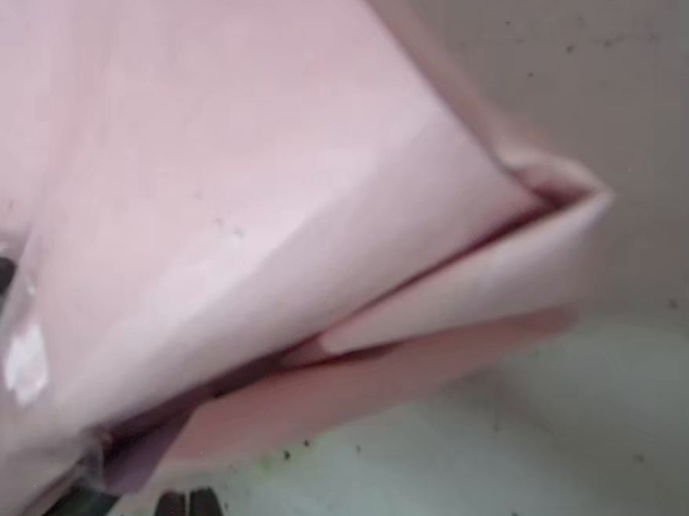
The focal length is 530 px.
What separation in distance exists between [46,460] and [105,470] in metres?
0.011

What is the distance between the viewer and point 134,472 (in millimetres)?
76

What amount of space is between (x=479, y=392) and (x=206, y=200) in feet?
0.298

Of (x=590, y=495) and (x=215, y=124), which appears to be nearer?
(x=215, y=124)

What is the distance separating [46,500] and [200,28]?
0.082 meters

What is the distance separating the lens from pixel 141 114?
6.6 centimetres

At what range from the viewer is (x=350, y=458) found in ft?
0.474

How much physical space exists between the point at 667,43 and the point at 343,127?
94 mm

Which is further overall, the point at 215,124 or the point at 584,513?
the point at 584,513

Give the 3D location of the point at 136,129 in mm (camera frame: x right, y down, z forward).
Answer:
(-28, -16, 66)

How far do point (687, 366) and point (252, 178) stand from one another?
9.3 centimetres

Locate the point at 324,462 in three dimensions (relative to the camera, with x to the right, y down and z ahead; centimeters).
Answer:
(-0.7, 5.0, 14.8)

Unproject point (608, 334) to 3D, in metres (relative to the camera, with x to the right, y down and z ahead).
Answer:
(0.047, 0.013, 0.121)

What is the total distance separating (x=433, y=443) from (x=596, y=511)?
30 mm

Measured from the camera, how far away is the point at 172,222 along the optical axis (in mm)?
61

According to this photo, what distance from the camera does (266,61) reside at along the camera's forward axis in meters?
0.057

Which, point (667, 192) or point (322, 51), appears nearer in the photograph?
point (322, 51)

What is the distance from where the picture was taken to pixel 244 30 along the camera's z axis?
2.33 inches

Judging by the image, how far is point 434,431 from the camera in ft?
0.444

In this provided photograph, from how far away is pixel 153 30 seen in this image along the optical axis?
0.067 m

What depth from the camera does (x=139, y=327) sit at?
64 mm
